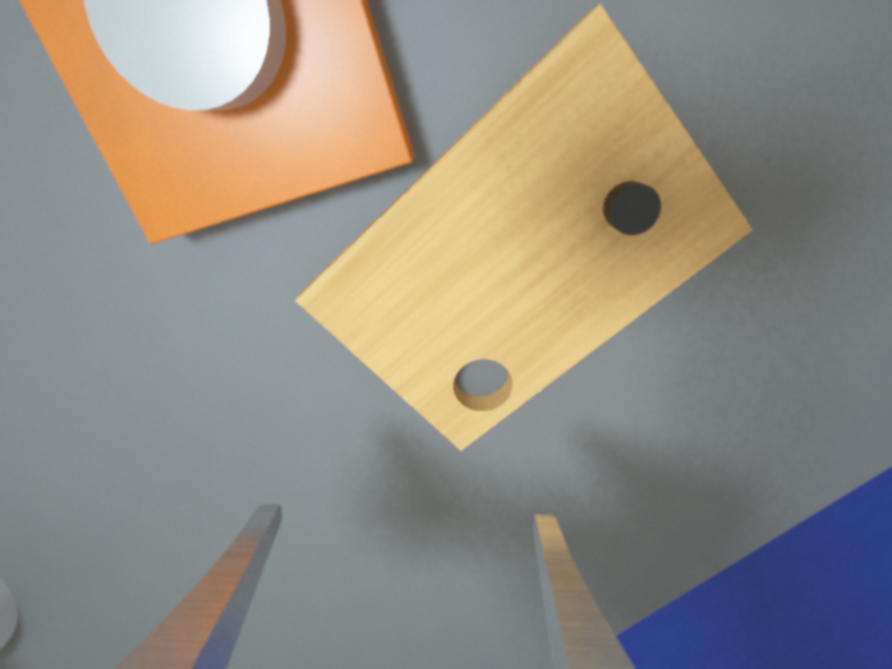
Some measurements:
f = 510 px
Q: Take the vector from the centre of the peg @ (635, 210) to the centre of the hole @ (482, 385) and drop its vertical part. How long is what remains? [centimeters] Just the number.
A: 8
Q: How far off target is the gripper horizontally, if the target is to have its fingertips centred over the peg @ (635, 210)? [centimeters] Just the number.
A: 10
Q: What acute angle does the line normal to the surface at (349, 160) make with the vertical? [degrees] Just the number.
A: 0
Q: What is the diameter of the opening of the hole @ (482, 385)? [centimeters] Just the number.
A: 2
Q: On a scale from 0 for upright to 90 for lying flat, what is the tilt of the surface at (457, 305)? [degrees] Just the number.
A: 90
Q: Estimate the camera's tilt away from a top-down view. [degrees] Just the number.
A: 23
